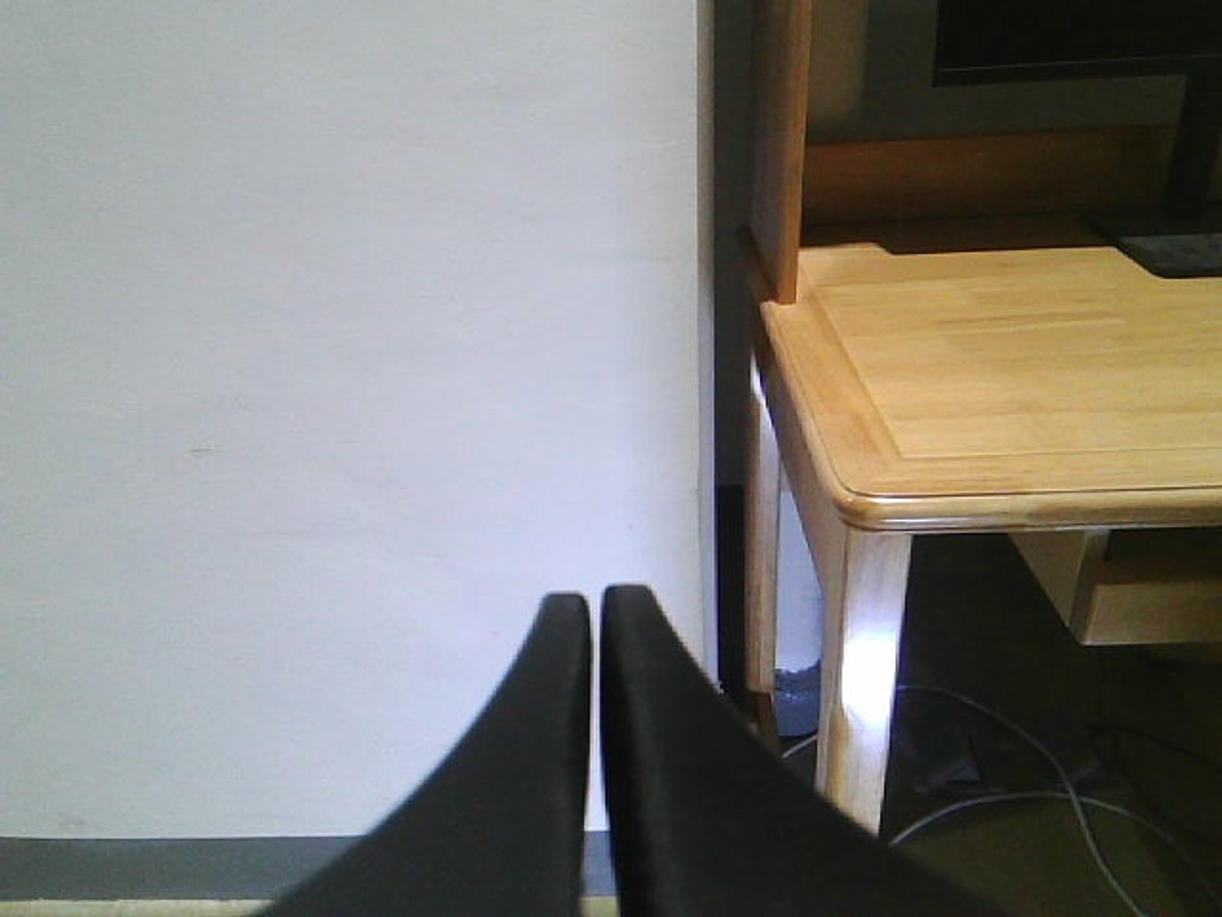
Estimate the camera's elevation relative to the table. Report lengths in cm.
approximately 29.4 cm
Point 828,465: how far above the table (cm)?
approximately 0.0 cm
